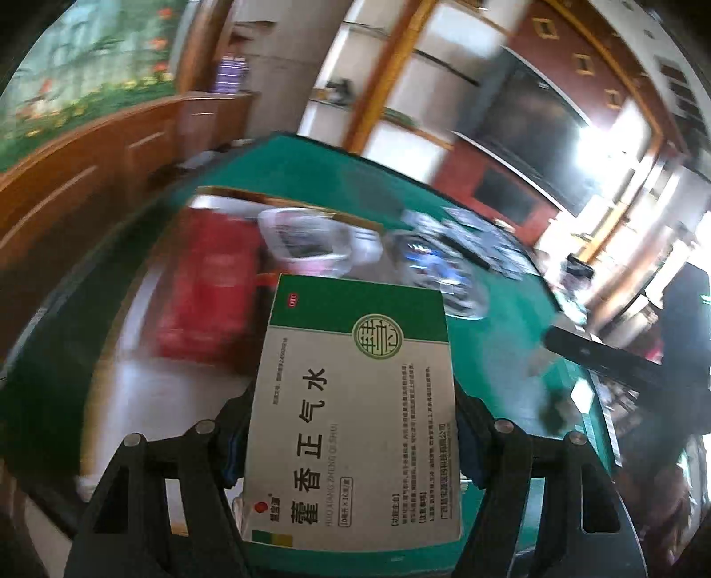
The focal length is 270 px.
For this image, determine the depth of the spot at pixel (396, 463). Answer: Its depth is about 0.075 m.
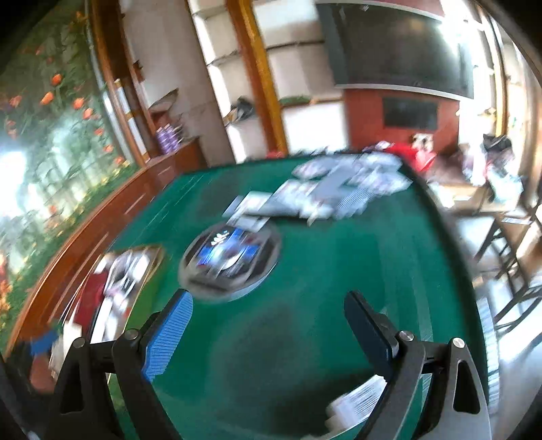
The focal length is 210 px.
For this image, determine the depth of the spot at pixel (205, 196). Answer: Its depth is about 0.566 m.
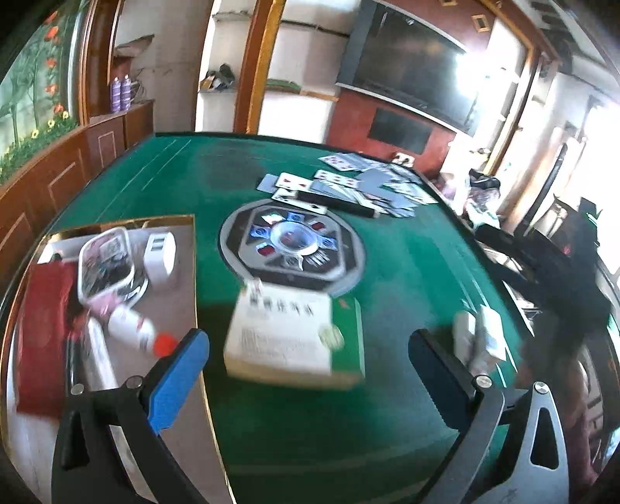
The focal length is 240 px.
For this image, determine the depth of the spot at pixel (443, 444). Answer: Its depth is about 0.152 m.
